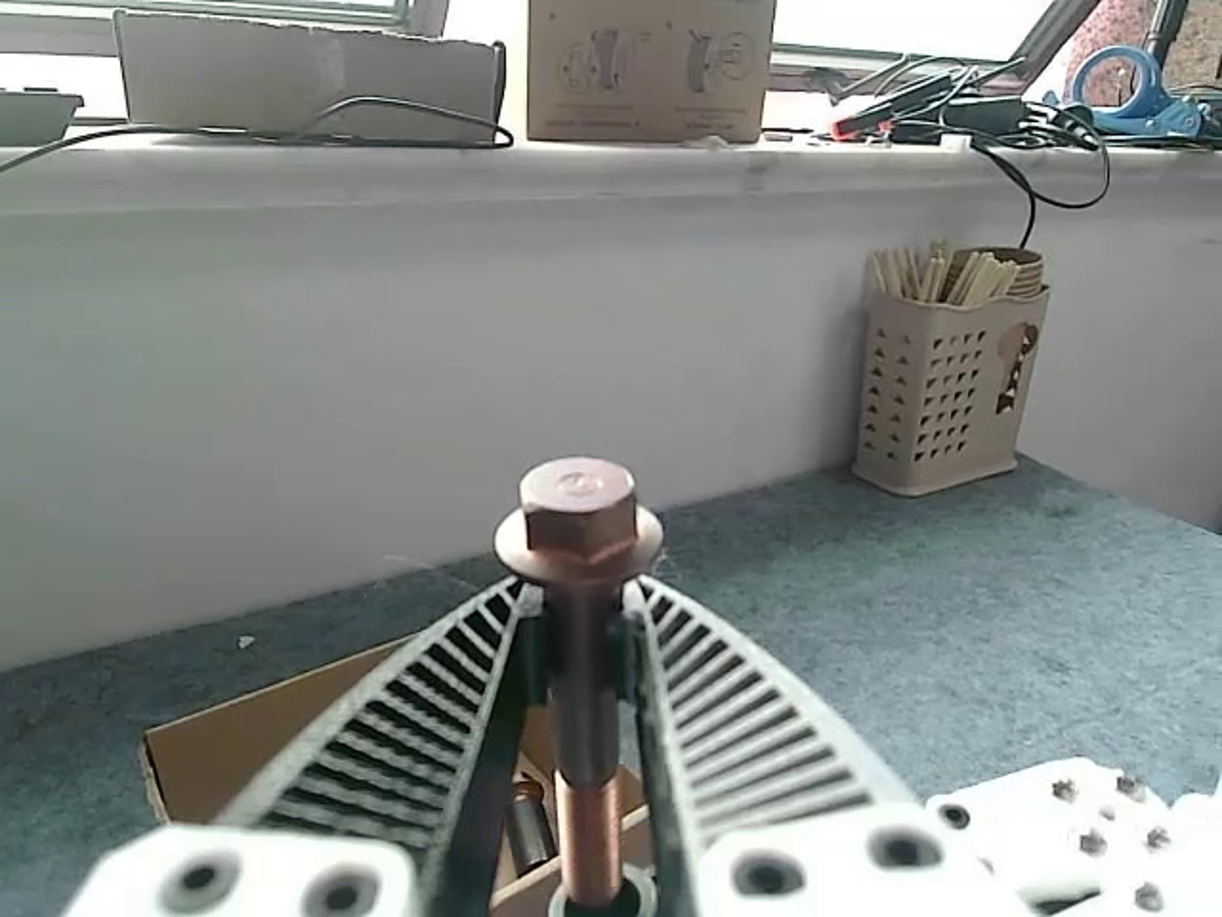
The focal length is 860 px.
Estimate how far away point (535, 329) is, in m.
0.567
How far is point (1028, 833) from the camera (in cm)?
14.0
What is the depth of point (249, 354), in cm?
48.4
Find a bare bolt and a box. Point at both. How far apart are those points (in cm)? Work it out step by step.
Bare bolt: pixel (579, 501), depth ≈ 11.3 cm
Box: pixel (625, 67), depth ≈ 56.6 cm
Gap across the image ≈ 26.1 cm
Depth gap = 56.6 − 11.3 = 45.3 cm
Distance = √(gap across the image² + depth gap²) = √(26.1² + 45.3²) = 52.3 cm
